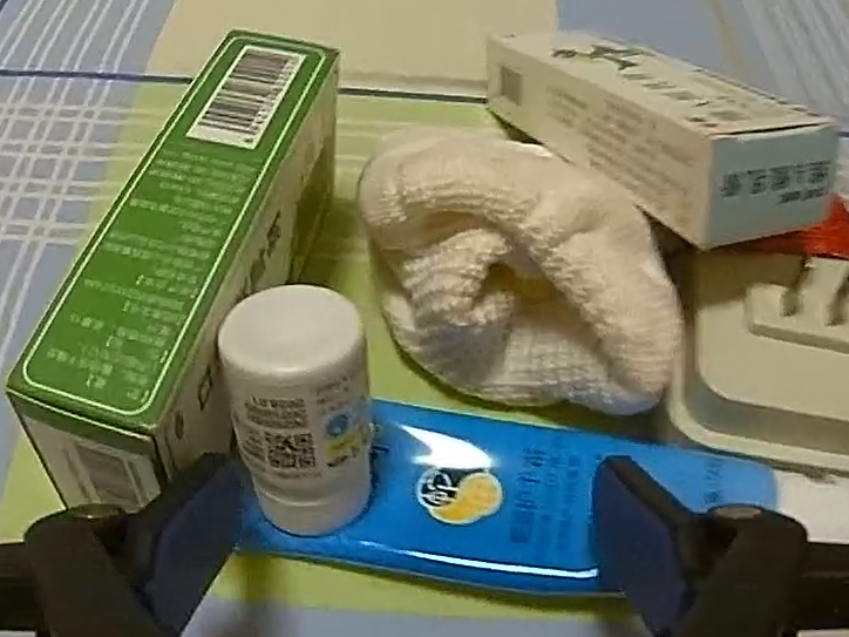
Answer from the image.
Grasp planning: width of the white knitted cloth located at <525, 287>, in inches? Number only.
2.7

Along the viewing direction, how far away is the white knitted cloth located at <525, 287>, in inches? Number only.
7.7

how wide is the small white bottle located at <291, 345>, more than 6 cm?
No

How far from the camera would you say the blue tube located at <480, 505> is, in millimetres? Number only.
184

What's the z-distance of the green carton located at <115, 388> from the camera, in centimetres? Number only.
14.2

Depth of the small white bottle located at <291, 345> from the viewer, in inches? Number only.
6.1

